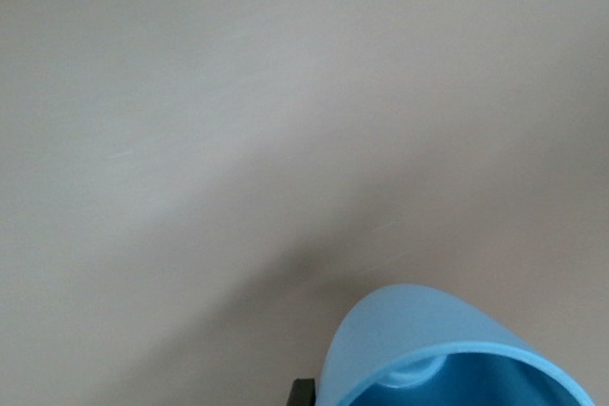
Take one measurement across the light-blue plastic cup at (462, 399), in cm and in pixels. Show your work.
Actual size: about 7.4 cm
Opposite edges: (318, 399), (590, 399)
Size in the image = 590 - 318 = 272 px
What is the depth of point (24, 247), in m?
0.284
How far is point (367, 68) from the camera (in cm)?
30.9
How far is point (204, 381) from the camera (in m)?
0.320
